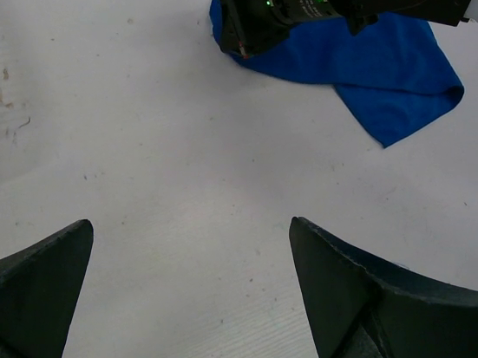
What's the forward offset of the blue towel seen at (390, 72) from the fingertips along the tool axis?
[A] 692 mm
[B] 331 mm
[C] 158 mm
[B]
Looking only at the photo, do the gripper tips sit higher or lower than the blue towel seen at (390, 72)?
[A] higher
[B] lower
[B]
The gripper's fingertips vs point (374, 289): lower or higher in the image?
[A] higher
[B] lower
[A]
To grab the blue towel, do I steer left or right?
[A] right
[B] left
[A]
